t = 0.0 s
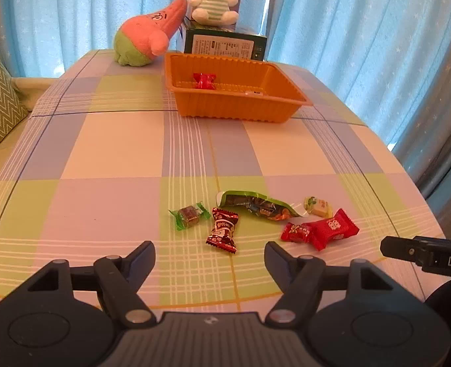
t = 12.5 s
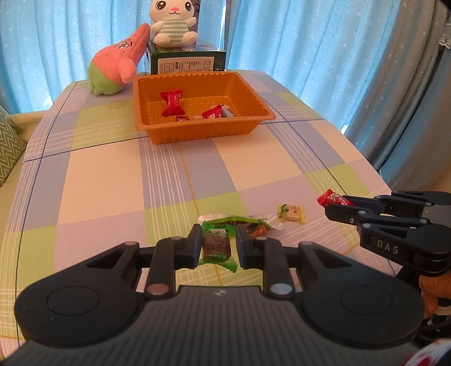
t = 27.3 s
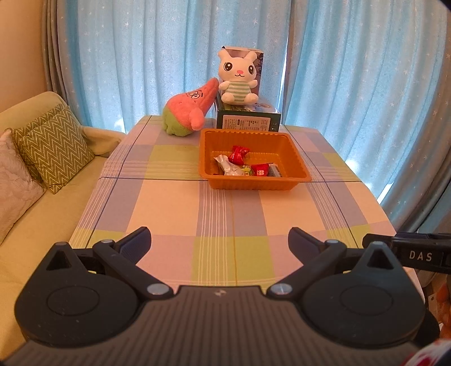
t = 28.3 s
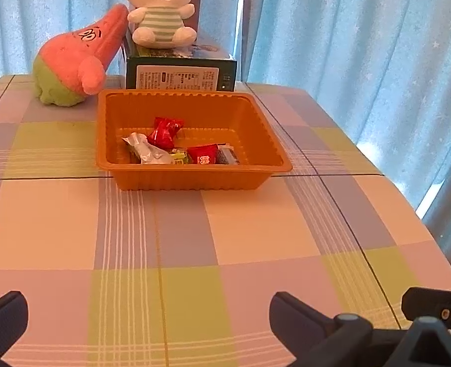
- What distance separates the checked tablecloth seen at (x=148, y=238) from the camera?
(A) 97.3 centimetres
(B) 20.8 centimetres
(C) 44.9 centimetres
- (C)
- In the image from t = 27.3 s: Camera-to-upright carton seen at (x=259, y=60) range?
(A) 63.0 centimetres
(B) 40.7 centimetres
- (A)
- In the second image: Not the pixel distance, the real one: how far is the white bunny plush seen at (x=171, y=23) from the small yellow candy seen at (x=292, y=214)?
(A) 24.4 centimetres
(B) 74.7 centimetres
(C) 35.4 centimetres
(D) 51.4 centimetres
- (D)
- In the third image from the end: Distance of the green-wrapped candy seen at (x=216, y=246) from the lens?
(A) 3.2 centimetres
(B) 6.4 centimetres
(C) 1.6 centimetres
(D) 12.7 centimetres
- (D)
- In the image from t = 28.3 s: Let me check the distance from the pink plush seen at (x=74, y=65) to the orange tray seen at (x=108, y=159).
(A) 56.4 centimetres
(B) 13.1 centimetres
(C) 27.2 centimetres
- (C)
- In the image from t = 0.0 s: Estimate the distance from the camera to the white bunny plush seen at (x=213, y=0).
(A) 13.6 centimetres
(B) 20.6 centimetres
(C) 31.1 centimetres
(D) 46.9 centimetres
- (D)
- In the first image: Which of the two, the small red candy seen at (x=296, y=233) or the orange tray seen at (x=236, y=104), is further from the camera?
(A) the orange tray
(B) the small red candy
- (A)
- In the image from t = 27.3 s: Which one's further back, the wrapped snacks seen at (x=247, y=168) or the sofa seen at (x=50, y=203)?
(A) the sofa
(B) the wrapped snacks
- (A)
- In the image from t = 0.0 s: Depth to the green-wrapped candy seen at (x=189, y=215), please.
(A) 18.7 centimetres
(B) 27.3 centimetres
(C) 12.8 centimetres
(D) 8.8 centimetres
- (B)
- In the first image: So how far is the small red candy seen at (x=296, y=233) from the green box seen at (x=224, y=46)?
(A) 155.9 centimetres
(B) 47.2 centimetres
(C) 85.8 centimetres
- (B)
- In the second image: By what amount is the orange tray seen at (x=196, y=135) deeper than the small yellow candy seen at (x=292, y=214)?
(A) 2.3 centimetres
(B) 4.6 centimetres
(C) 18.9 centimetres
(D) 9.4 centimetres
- (D)
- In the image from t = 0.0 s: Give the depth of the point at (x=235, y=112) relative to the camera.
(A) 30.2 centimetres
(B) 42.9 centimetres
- (B)
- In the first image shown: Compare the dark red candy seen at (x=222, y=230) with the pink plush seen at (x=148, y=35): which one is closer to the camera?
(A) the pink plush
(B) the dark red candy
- (B)
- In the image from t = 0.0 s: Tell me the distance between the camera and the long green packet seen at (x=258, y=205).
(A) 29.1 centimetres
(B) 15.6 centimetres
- (A)
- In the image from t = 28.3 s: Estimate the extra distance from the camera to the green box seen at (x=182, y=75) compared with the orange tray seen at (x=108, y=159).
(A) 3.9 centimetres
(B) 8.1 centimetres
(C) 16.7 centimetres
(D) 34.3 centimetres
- (C)
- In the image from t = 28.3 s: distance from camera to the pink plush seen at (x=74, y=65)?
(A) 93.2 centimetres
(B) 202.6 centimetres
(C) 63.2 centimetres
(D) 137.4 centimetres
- (C)
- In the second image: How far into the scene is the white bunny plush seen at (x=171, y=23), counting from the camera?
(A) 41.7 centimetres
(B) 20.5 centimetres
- (A)
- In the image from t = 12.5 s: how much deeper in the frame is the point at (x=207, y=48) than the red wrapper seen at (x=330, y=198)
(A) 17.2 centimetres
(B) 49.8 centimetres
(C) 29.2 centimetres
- (C)
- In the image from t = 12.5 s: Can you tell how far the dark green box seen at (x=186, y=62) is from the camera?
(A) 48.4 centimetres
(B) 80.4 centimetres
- (A)
